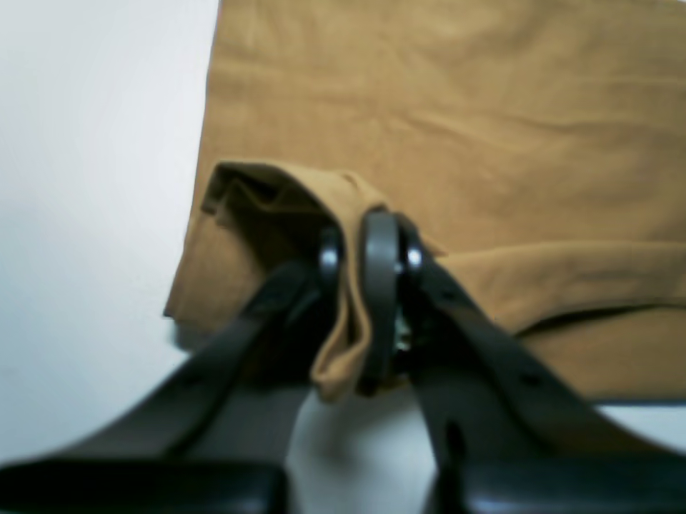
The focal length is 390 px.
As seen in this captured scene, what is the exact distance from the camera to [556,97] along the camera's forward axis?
205 mm

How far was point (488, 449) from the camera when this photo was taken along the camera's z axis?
0.204 feet

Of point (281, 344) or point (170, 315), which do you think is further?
point (170, 315)

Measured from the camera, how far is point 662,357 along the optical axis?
17.4cm

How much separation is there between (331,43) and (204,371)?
0.646 feet

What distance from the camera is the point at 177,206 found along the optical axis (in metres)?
0.193

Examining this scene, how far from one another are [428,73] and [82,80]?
0.592 ft

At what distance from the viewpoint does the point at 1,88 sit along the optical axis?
8.22 inches

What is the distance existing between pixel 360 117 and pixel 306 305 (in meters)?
0.142

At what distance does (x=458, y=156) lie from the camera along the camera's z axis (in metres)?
0.198

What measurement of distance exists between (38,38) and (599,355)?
1.074 ft

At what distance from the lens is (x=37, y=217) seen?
0.194 m

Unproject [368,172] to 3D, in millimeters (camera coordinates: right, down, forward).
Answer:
(13, -43, 199)

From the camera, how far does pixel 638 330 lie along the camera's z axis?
17.6cm

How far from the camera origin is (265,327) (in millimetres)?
78

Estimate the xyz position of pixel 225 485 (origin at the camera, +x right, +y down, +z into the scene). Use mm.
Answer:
(-12, 23, 39)

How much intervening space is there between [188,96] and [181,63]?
19 millimetres

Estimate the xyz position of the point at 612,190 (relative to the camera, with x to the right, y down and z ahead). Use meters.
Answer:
(0.144, -0.036, 0.199)

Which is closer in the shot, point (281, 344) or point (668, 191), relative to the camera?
point (281, 344)

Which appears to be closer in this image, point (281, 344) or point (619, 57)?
point (281, 344)
